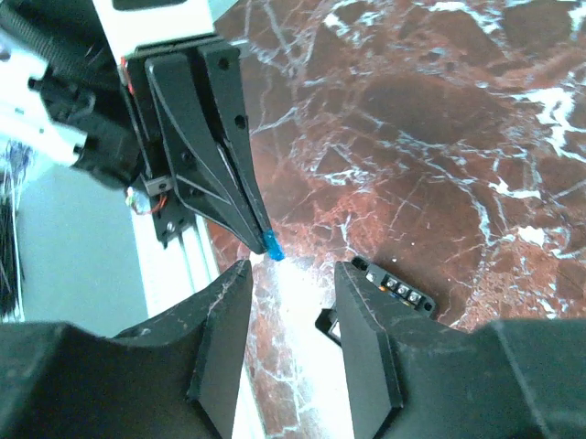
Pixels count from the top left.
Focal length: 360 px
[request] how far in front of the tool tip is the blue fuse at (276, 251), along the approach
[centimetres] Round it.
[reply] 5
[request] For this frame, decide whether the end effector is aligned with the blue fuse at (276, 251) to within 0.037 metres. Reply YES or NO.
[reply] NO.
